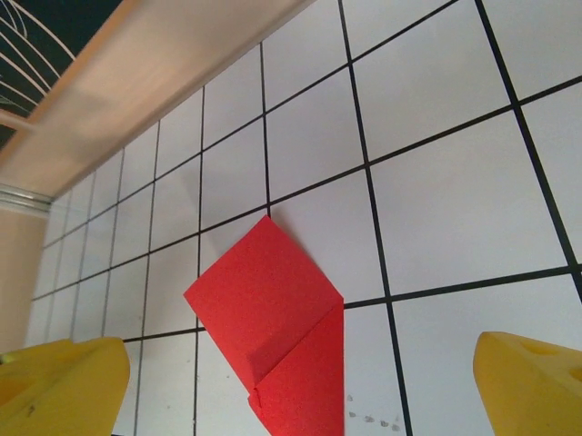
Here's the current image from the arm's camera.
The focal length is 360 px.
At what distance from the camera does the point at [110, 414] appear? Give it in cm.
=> 8.6 centimetres
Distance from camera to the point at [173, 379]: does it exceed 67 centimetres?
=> no
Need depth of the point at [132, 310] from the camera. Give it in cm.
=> 43.3 centimetres
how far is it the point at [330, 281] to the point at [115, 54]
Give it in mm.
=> 401 millimetres
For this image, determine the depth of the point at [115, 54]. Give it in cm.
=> 44.7 centimetres
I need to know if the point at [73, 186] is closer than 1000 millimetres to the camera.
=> yes
